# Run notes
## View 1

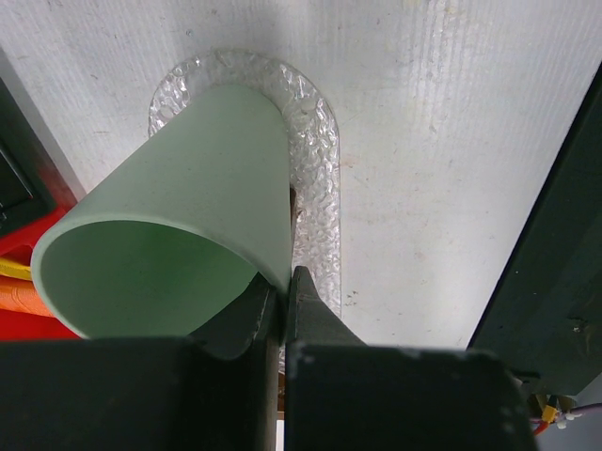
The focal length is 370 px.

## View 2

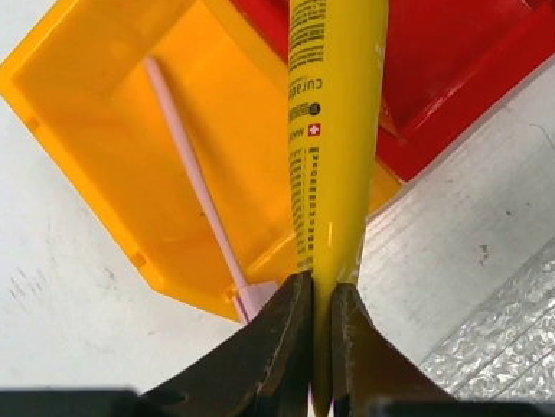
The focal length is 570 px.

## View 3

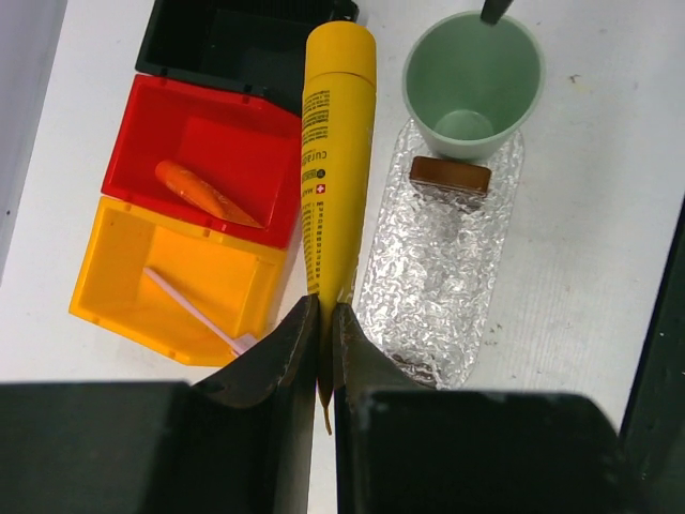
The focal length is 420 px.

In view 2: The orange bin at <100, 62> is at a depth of 0.330 meters.
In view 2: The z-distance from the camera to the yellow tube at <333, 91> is 0.150 meters.
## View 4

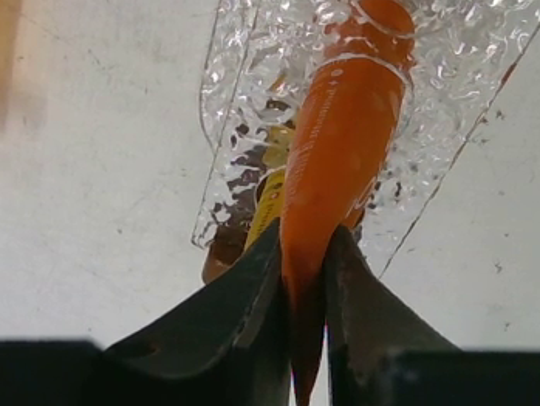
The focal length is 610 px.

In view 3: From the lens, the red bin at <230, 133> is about 0.452 meters away.
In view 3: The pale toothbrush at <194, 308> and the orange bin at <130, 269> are 0.093 meters apart.
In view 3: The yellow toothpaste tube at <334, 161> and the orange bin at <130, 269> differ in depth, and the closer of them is the yellow toothpaste tube.
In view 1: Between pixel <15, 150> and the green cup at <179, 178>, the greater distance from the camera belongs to pixel <15, 150>.
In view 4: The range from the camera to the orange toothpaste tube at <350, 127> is 0.155 meters.
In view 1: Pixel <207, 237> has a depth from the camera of 0.098 meters.
